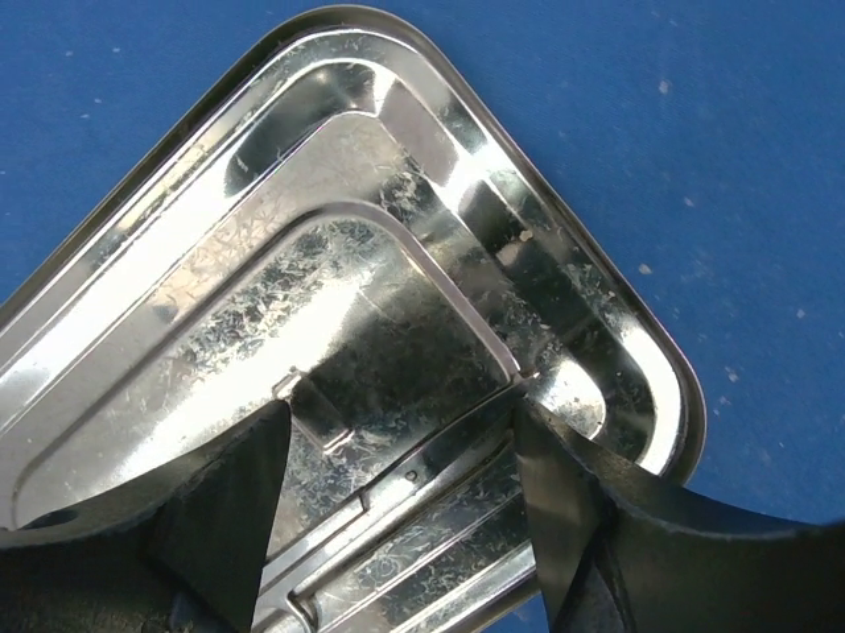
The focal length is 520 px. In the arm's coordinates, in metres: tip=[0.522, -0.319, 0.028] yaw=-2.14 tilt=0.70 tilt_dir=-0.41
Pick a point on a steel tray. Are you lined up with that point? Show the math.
Steel tray: at (336, 243)
Where the gripper would land if lowered vertically: (403, 403)
Offset right in the picture ~ -0.019 m
Offset up in the picture ~ 0.046 m
Picture right, in the arm's axes = (cos(yaw), sin(yaw)) = (cos(-2.14), sin(-2.14)) = (-0.539, -0.842)
Picture up, in the arm's axes = (-sin(yaw), cos(yaw)) = (0.842, -0.539)
Move = offset right * picture right + offset up * picture up = -0.019 * (-0.539, -0.842) + 0.046 * (0.842, -0.539) = (0.049, -0.009) m
Target = tip + move = (0.522, -0.319) + (0.049, -0.009) = (0.571, -0.328) m
Length of the move = sqrt(0.049**2 + (-0.009)**2) = 0.050 m
Lined up (within 0.02 m)? 0.050 >= 0.02, so no
